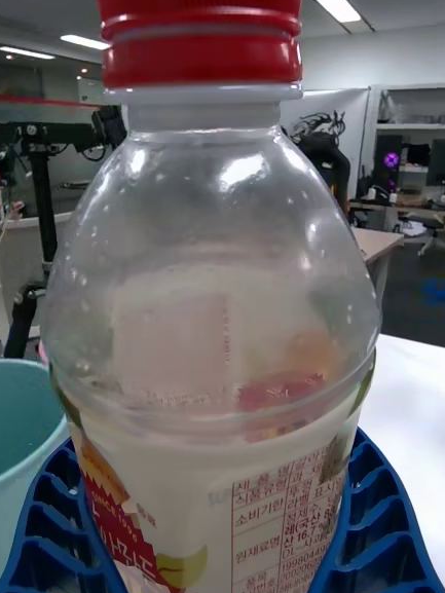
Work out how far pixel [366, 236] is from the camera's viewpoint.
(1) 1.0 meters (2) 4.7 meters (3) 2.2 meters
(3) 2.2 meters
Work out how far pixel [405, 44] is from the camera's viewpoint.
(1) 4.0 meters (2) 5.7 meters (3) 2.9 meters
(2) 5.7 meters
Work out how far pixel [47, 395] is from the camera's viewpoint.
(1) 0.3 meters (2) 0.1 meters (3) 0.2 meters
(1) 0.3 meters
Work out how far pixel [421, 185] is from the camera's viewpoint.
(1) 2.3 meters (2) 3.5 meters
(2) 3.5 meters
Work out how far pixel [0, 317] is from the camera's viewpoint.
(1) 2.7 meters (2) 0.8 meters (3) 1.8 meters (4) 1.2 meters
(3) 1.8 meters
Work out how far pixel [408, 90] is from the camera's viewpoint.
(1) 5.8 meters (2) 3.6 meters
(1) 5.8 meters
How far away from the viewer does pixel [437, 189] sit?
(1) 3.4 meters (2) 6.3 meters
(1) 3.4 meters
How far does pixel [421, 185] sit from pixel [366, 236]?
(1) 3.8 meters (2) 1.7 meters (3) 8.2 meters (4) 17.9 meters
(2) 1.7 meters
